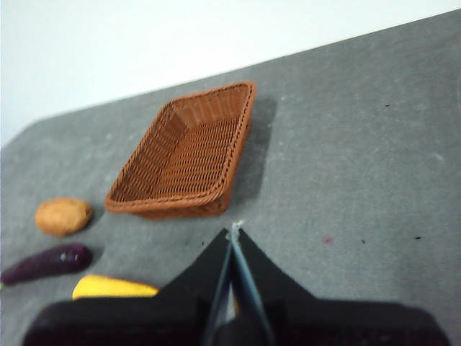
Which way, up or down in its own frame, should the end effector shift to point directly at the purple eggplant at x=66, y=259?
down

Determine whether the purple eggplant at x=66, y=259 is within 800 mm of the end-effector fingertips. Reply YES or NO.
YES

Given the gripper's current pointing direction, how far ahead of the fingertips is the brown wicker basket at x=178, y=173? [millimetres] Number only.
388

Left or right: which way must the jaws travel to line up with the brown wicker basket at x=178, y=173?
left

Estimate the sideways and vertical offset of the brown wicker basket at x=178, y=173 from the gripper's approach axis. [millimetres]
96 left / 126 down

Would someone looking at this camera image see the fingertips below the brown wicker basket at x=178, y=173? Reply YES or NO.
YES

